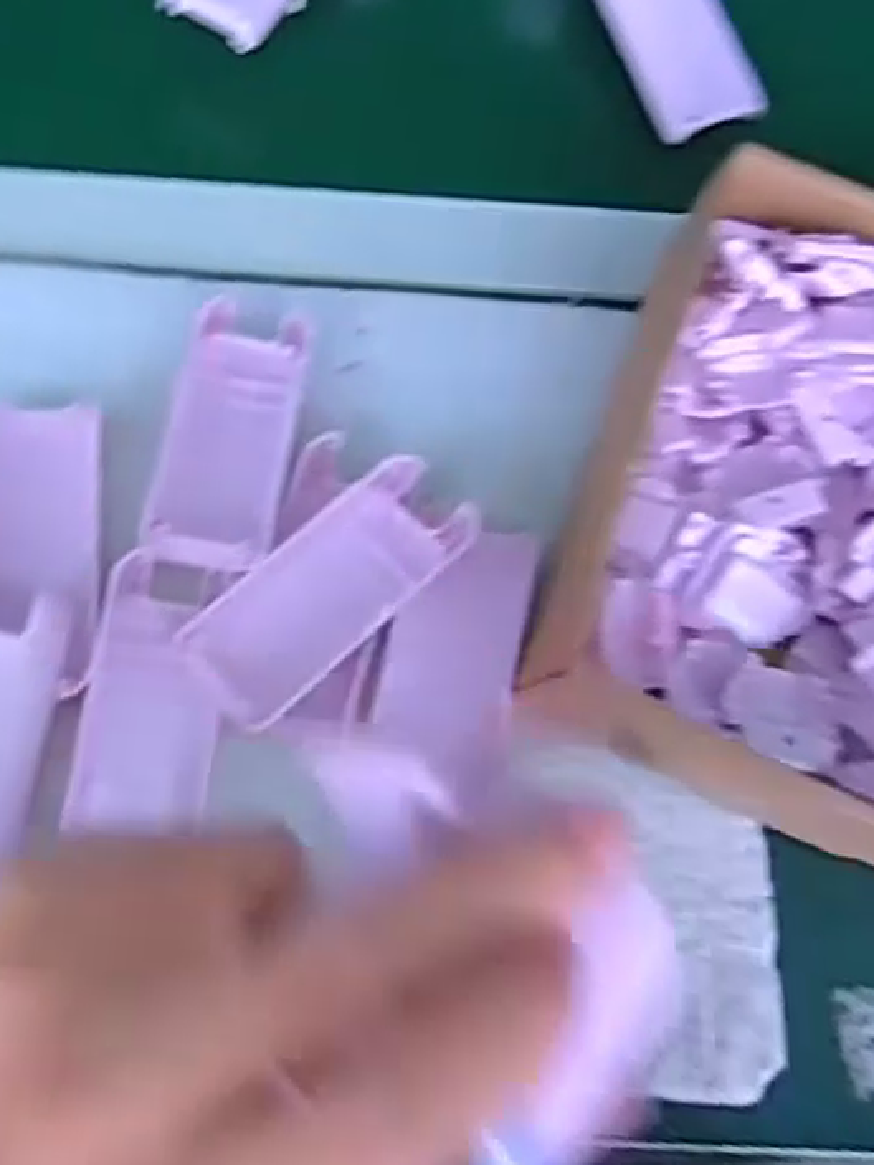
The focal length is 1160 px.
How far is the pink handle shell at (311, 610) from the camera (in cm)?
38.5
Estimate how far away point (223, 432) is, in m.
0.40
